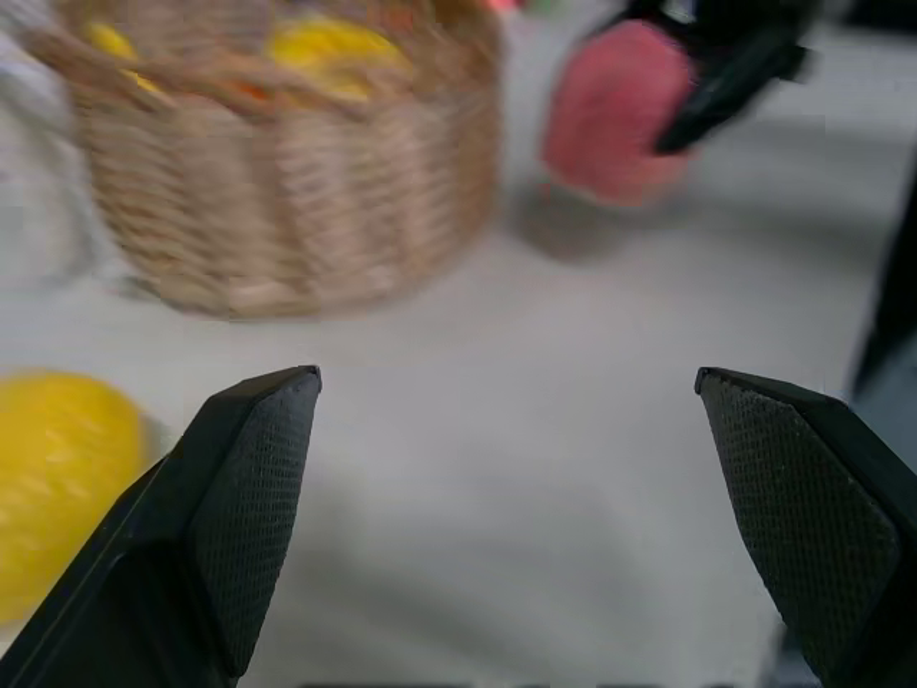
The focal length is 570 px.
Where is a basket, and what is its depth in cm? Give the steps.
Pixel: (287, 214)
Endpoints: (85, 159), (497, 159)
Size in pixels = 497 - 85 = 412 px
Real size ~ 16.7 cm
Depth = focal length * real size / size in pixels = 570 * 16.7 / 412 = 23.1 cm
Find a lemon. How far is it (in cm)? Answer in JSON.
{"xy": [59, 473], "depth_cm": 14.1}
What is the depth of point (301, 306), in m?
0.240
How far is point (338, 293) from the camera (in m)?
0.242
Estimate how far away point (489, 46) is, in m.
0.225
